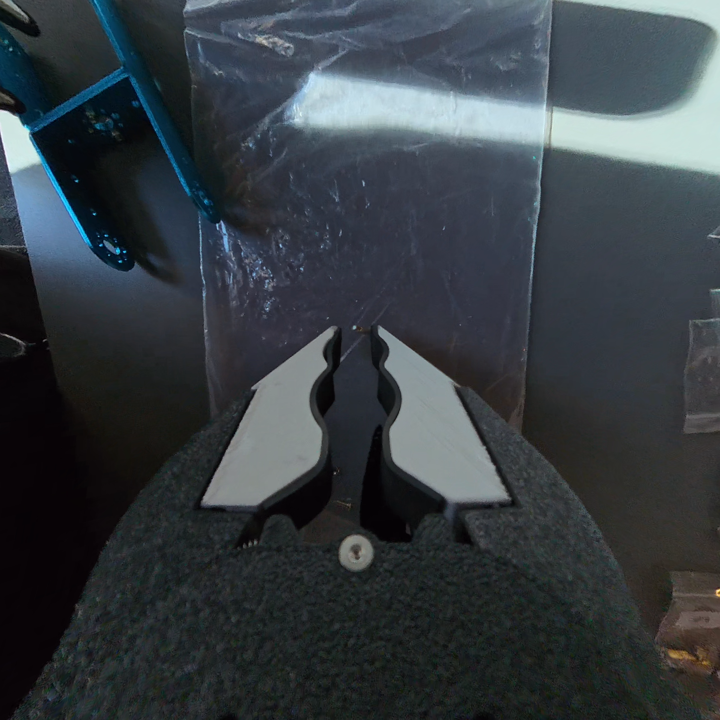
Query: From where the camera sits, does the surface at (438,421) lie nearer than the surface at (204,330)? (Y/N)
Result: Y.
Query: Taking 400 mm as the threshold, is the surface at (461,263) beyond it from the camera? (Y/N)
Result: N.
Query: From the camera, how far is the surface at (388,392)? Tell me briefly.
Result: Depth: 102 mm.
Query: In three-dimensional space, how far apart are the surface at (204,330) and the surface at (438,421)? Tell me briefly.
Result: About 142 mm.
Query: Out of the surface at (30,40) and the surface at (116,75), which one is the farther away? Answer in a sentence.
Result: The surface at (30,40) is deeper.
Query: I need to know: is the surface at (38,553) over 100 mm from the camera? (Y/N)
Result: Y.
